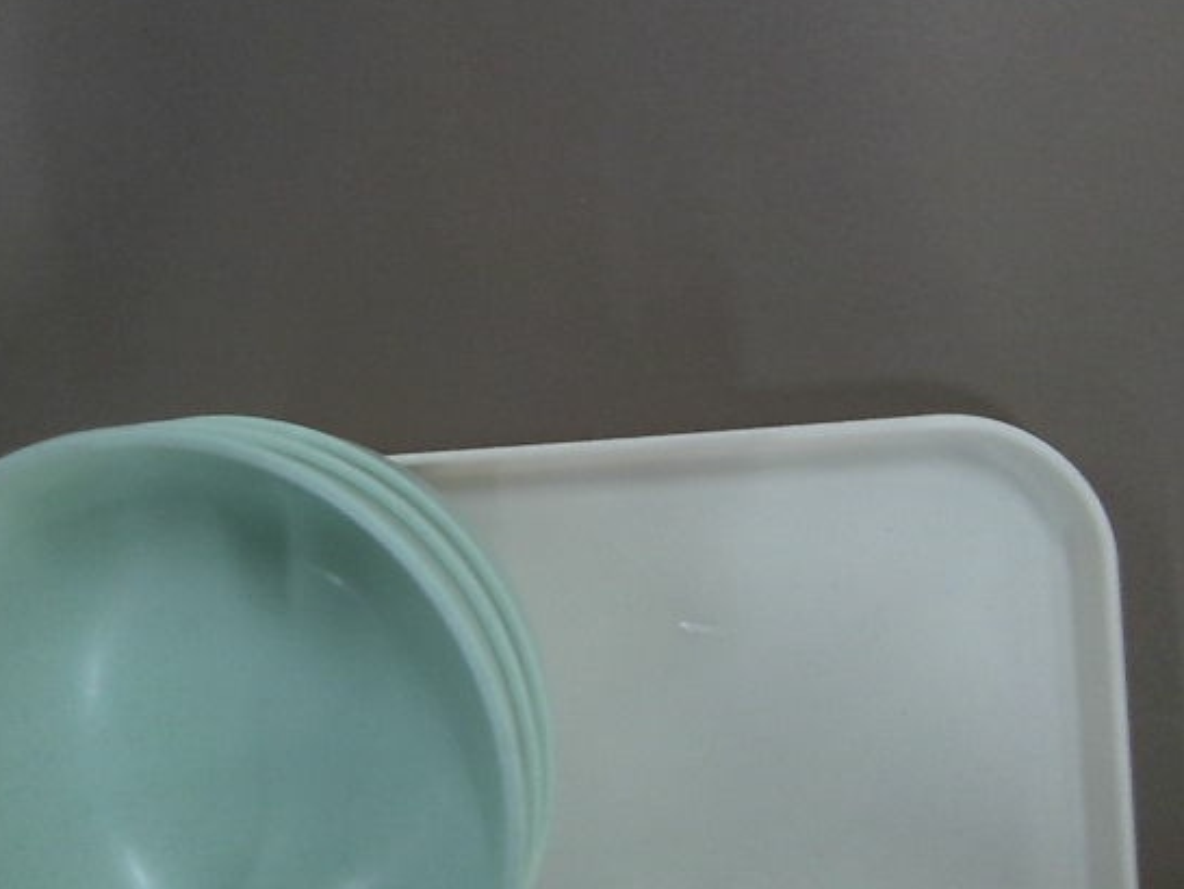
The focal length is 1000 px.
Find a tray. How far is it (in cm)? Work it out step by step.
Location: (829, 645)
Edges: (550, 689), (1121, 655)
Apparent size = sqrt((1121 - 550)^2 + (689 - 655)^2) = 572 px
True size ≈ 13.1 cm
Distance = focal length * true size / apparent size = 1000 * 13.1 / 572 = 22.9 cm
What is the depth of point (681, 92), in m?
0.243
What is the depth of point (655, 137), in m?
0.244
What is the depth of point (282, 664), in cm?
22.2
